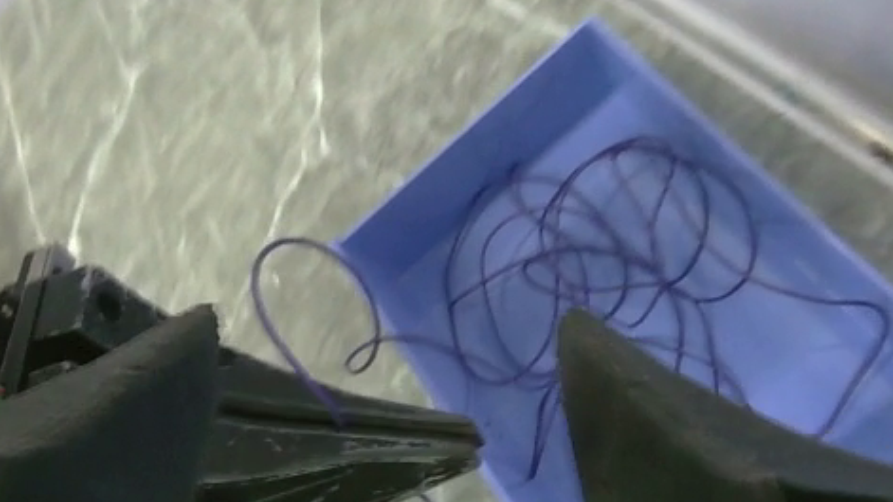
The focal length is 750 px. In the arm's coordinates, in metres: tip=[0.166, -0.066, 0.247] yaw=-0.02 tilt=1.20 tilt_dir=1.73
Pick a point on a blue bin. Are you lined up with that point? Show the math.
Blue bin: pixel (856, 389)
Going straight down, the gripper lands at: (613, 402)
Gap right in the picture ≈ 0.104 m
Gap up in the picture ≈ 0.003 m
Picture right, in the arm's axes = (cos(yaw), sin(yaw)) = (cos(-0.02), sin(-0.02)) = (1.000, -0.020)
Picture up, in the arm's axes = (-sin(yaw), cos(yaw)) = (0.020, 1.000)
Move = gap right * picture right + gap up * picture up = 0.104 * (1.000, -0.020) + 0.003 * (0.020, 1.000) = (0.104, 0.001) m
New position = tip + move = (0.166, -0.066) + (0.104, 0.001) = (0.270, -0.065) m
Distance to move = sqrt(0.104^2 + 0.001^2) = 0.104 m
Lined up (within 0.02 m)? 0.104 >= 0.02, so no
